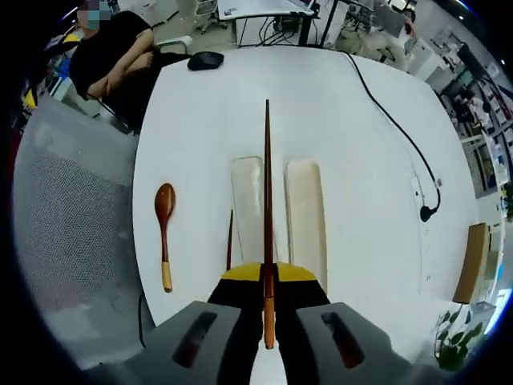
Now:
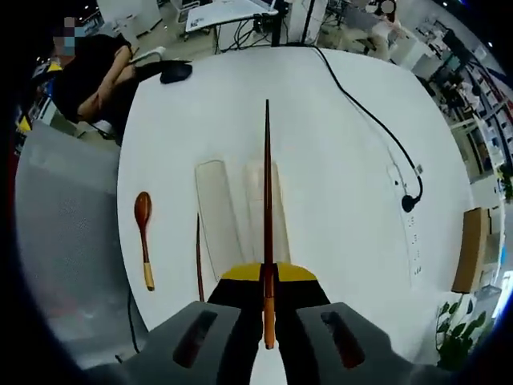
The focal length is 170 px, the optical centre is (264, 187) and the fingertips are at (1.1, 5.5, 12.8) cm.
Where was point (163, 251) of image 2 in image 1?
[186, 250]
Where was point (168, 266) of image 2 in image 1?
[190, 267]
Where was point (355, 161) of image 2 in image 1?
[383, 169]
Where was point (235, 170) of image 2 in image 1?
[276, 167]
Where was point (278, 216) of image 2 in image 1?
[319, 219]
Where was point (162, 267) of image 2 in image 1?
[182, 268]
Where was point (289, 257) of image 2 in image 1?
[326, 261]
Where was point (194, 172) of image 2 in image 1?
[229, 167]
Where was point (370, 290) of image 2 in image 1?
[385, 295]
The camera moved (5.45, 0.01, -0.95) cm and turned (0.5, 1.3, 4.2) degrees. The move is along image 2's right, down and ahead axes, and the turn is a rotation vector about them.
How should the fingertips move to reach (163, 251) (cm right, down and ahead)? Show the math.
In image 1: (186, 250)
Lens distortion: too large to triangulate
Estimated depth ~ 23.6 cm
Right of the camera ~ -17.1 cm
Down from the camera ~ 10.9 cm
Offset = (right, down, depth) - fingertips = (-17.1, 10.9, 23.6) - (1.1, 5.5, 12.8) = (-18.2, 5.4, 10.8) cm
If I closed now, would that point be between the fingertips? no
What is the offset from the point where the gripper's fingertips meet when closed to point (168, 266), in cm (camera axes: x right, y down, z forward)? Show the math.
In image 1: (190, 267)
Lens distortion: too large to triangulate
Estimated depth ~ 23.0 cm
Right of the camera ~ -16.2 cm
Down from the camera ~ 13.4 cm
Offset = (right, down, depth) - fingertips = (-16.2, 13.4, 23.0) - (1.1, 5.5, 12.8) = (-17.3, 7.9, 10.2) cm
If I closed now, would that point be between the fingertips? no
